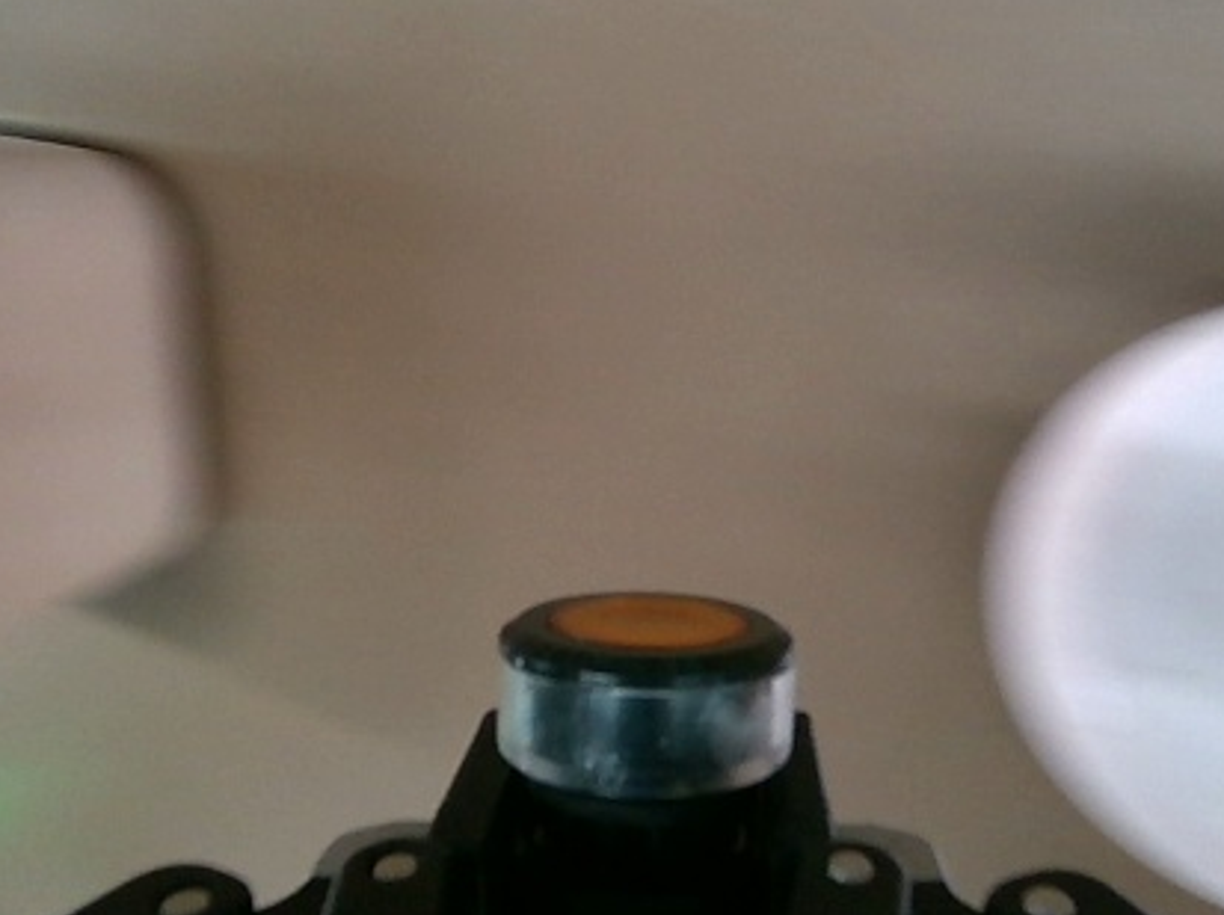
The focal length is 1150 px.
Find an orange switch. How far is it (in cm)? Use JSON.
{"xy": [644, 697], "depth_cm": 12.9}
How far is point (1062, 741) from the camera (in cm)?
35.4
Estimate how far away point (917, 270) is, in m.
0.35
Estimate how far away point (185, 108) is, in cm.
49.7
